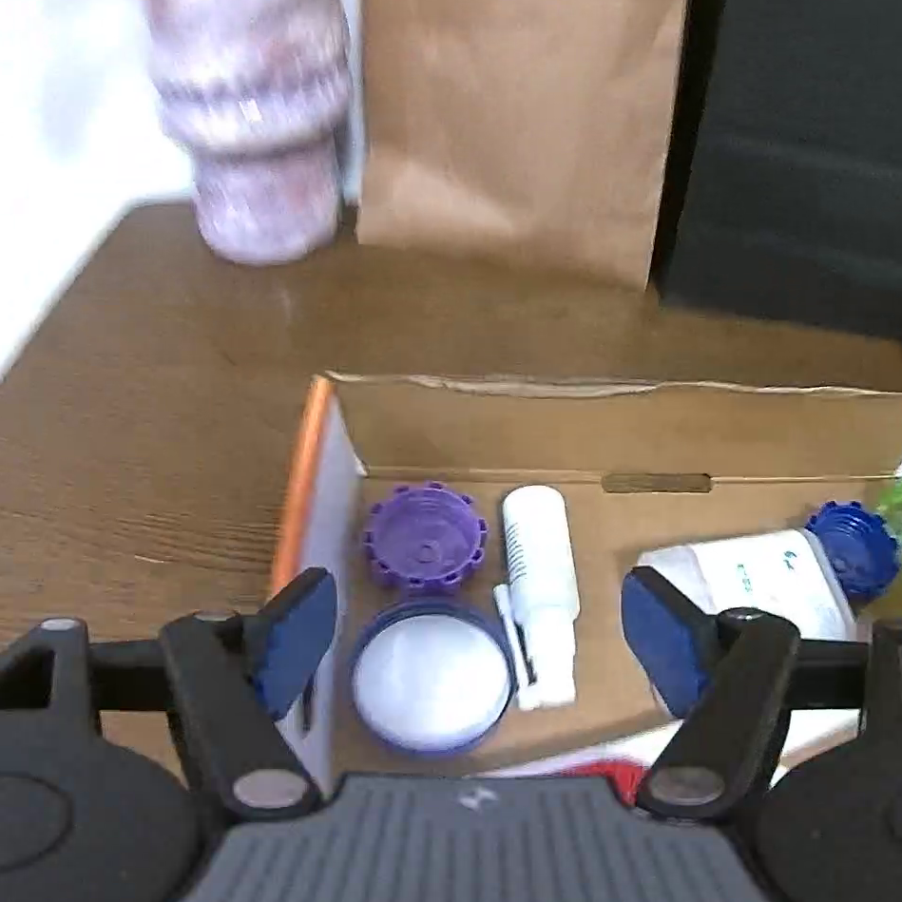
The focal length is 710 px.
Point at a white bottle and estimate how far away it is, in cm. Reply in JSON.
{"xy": [540, 560], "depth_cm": 29.1}
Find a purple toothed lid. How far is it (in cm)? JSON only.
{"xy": [424, 538], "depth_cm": 30.2}
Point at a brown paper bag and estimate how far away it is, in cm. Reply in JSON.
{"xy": [524, 7], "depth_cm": 37.7}
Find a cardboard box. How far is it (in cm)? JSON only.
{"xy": [672, 461], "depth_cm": 34.9}
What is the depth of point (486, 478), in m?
0.348
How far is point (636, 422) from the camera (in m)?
0.329
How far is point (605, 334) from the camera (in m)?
0.438
